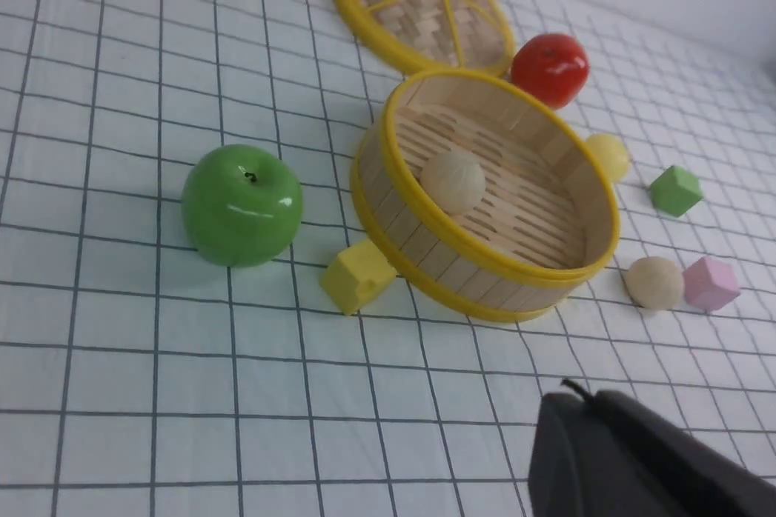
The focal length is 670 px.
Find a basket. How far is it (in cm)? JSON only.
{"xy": [498, 260], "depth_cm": 46.9}
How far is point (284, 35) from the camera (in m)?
0.643
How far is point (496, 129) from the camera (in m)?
0.637
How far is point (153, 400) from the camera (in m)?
0.381
